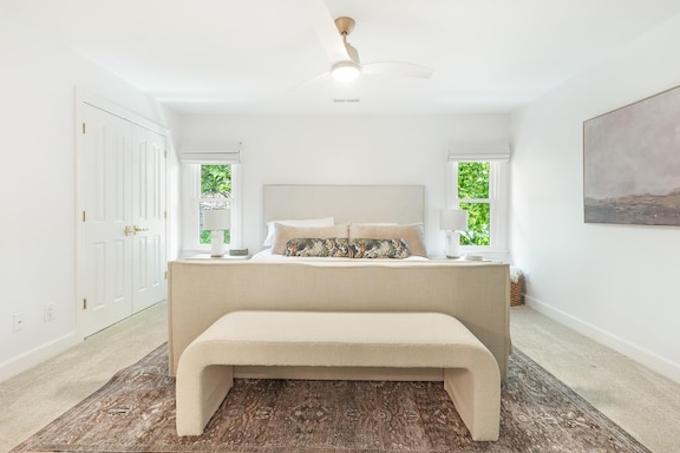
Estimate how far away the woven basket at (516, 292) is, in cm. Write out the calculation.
Opposite edges: (519, 276), (519, 306)
Physical size ≈ 34.5 cm
Apparent size = 306 - 276 = 30 px
Focal length ≈ 370 px
Depth = focal length · physical size / apparent size = 370 · 34.5 / 30 = 425.5 cm
